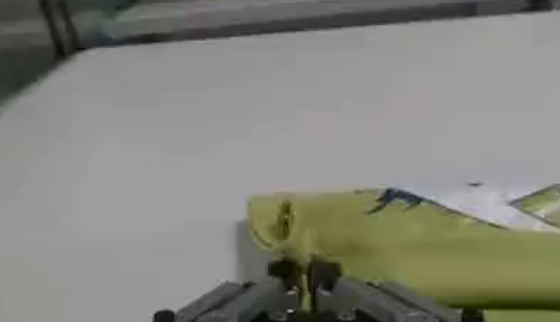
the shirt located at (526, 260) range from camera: 21.4 centimeters.
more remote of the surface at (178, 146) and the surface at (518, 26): The surface at (518, 26).
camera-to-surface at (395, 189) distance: 26.8 centimeters.
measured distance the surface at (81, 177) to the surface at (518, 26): 46.9 centimeters.
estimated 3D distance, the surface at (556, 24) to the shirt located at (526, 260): 38.9 centimeters.
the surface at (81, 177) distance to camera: 33.7 centimeters.
